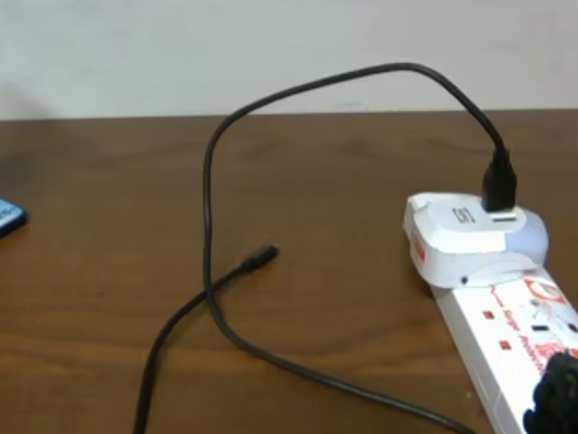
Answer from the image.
Query: Which is closer: pixel (x=172, y=270), pixel (x=440, y=183)?
Result: pixel (x=172, y=270)
Query: Camera distance of pixel (x=412, y=204) (inches)? Leave out the unit.
Result: 15.3
Query: please estimate depth for pixel (x=333, y=198)
(Unit: inches) Leave out the unit.
Result: 18.6
Query: how far between pixel (x=333, y=198) and pixel (x=28, y=168)
(Unit: inches) Leave out the unit.
Result: 10.5
Query: In terms of distance to the camera, which is greater: pixel (x=28, y=168) or pixel (x=412, y=373)?
Result: pixel (x=28, y=168)
Query: Quick one: depth of pixel (x=253, y=377) (inches)? Leave out the unit.
Result: 12.5
Query: I'm wondering how far pixel (x=412, y=204) is from pixel (x=412, y=373). (Unit: inches) Leave out the unit.
Result: 4.3
